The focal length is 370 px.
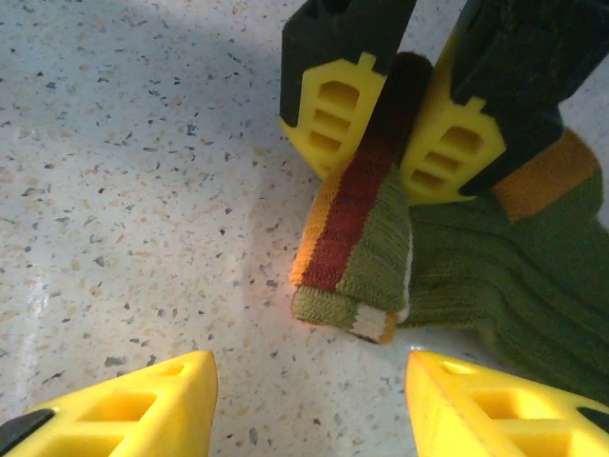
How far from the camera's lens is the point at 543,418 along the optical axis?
0.198 ft

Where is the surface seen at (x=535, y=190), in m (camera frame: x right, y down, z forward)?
(0.091, -0.016, 0.147)

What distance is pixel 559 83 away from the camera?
0.230 ft

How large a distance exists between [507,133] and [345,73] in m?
0.040

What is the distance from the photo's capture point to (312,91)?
9.7 cm

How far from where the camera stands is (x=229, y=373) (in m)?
0.117

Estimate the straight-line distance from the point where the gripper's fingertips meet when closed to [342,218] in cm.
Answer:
4.2

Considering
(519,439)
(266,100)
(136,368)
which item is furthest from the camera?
(266,100)

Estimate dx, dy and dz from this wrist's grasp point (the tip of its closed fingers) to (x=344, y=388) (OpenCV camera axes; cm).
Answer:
(1.2, 1.7, 3.0)

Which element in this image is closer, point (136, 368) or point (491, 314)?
point (136, 368)

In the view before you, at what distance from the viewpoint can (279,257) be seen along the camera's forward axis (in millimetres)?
134

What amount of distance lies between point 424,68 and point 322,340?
99 mm

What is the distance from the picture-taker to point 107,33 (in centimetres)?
15.2

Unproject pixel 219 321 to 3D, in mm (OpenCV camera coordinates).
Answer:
(-28, 29, 122)

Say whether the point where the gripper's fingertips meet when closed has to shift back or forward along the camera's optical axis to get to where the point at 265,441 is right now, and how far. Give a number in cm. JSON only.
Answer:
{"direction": "forward", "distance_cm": 1.9}

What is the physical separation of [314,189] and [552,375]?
11.1 centimetres

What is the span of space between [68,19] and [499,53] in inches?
6.47

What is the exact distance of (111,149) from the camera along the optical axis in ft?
0.441

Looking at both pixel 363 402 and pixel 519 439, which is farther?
pixel 363 402

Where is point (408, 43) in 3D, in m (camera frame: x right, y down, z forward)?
(0.053, -0.098, 0.193)

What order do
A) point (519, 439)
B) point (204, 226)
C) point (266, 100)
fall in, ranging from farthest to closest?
point (266, 100)
point (204, 226)
point (519, 439)

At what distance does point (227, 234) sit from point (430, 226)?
0.076m

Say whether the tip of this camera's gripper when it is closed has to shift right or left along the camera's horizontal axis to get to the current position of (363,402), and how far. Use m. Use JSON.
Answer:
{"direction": "right", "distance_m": 0.018}

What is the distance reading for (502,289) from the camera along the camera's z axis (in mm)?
138

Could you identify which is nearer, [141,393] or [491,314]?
[141,393]

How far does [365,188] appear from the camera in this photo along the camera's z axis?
110 mm

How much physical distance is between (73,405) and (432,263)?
0.115 m
